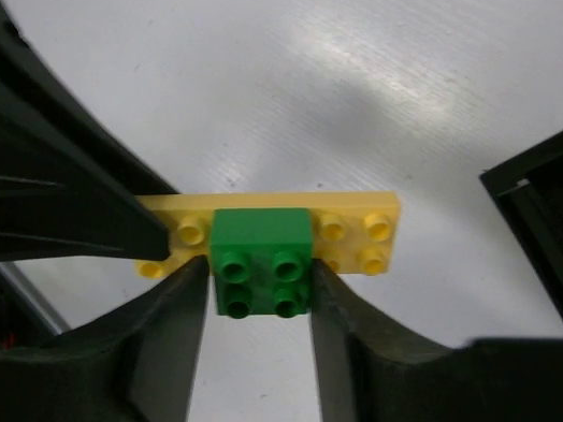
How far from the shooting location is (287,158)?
0.32 metres

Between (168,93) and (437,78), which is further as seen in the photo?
(168,93)

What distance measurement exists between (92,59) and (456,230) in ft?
1.17

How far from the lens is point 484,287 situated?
26.8cm

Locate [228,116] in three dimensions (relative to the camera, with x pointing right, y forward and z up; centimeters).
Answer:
(-4.3, 33.9, 7.6)

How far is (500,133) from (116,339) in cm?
25.5

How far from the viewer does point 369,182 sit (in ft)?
0.97

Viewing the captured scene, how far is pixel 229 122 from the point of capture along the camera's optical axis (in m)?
0.34

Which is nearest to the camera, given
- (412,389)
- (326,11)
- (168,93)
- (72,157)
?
(412,389)

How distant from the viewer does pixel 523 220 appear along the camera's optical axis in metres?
0.23

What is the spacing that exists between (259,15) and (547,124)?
0.21 m

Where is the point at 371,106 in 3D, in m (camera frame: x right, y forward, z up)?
(0.061, 0.290, 0.071)

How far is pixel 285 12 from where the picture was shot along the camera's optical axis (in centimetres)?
31.3

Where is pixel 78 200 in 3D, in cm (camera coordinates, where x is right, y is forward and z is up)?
(-6.2, 12.7, 0.3)

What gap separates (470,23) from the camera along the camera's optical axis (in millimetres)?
262

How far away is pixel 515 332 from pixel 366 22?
22.3 centimetres

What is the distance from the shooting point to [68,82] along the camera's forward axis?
0.42 meters

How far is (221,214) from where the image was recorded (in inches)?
5.41

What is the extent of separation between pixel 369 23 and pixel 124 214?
0.756 ft

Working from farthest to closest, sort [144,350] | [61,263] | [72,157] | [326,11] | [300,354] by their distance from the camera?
[61,263] → [300,354] → [326,11] → [72,157] → [144,350]

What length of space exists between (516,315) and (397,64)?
0.579 ft

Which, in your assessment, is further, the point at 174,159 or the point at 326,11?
the point at 174,159
